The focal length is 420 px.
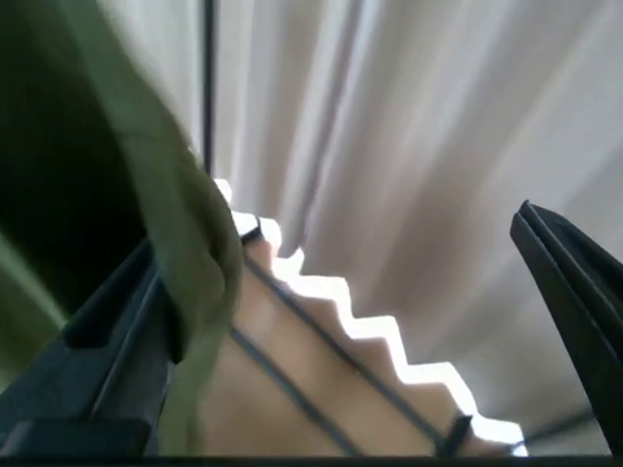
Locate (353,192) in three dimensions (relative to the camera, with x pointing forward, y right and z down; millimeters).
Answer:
(789, 79, -75)

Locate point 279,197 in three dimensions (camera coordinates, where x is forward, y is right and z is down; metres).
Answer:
(0.937, -0.068, -0.077)

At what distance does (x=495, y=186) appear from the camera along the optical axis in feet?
1.992

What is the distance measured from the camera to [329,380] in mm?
914

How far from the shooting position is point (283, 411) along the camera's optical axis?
2.858ft

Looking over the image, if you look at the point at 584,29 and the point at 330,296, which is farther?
the point at 330,296

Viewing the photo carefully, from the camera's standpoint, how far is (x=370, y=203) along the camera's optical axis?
78.2cm

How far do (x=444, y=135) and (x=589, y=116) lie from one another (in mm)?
184

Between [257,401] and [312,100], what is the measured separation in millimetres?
602

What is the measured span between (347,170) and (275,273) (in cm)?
38.1

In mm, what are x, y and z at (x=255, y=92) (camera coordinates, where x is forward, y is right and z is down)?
(759, -99, -249)

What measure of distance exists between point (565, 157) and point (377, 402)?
2.042 ft

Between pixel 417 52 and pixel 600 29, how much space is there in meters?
0.208

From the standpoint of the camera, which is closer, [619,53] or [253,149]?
[619,53]

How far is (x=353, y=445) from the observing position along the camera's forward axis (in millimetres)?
854

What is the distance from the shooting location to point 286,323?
3.198 ft

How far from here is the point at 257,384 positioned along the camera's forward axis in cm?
89.5

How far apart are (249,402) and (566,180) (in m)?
0.706

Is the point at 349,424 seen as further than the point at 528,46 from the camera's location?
Yes

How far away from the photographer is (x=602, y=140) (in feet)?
1.575

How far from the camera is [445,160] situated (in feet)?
2.055
